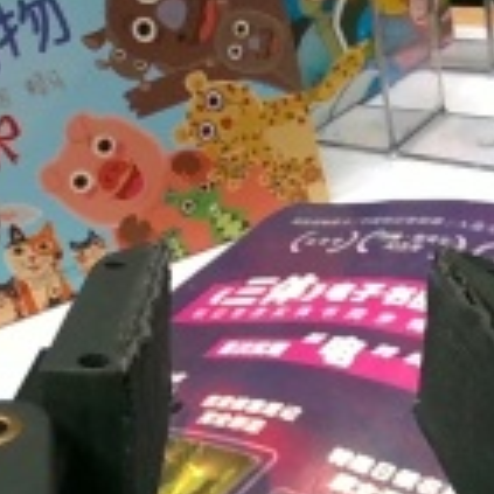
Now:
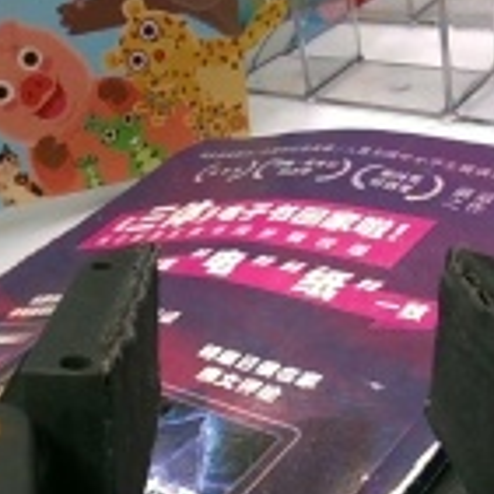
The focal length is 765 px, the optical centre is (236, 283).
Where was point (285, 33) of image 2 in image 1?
[362, 82]
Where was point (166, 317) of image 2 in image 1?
[286, 413]
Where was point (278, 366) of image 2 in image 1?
[418, 476]
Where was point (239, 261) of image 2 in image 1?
[359, 350]
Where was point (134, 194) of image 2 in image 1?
[225, 262]
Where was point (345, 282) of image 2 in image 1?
hidden
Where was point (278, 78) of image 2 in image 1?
[355, 130]
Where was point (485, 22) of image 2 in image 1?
out of view
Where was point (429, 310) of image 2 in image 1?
out of view
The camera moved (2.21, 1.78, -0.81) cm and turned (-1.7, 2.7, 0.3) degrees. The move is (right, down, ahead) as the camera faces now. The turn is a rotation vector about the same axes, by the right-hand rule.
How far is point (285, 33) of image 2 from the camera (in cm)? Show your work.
In image 1: (362, 82)
Lens distortion: small
Corrected for the turn = (362, 82) rotated by (1.7, -2.7, -0.3) degrees = (325, 58)
Parallax in x = 325 - 285 = 40 px
Pixels from centre = 325 - 236 = 89 px
Depth = (focal length · move right - pixels from centre · move ahead) / parallax = (765 · 2.21 - 89 · (-0.81)) / 40 = (1690.65 - (-72.09)) / 40 = 1762.74 / 40 = 44.1 cm
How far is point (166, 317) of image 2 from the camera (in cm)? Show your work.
In image 1: (286, 413)
Lens distortion: small
Corrected for the turn = (286, 413) rotated by (1.7, -2.7, -0.3) degrees = (250, 389)
Parallax in x = 250 - 166 = 84 px
Pixels from centre = 250 - 236 = 14 px
Depth = (focal length · move right - pixels from centre · move ahead) / parallax = (765 · 2.21 - 14 · (-0.81)) / 84 = (1690.65 - (-11.34)) / 84 = 1701.99 / 84 = 20.3 cm
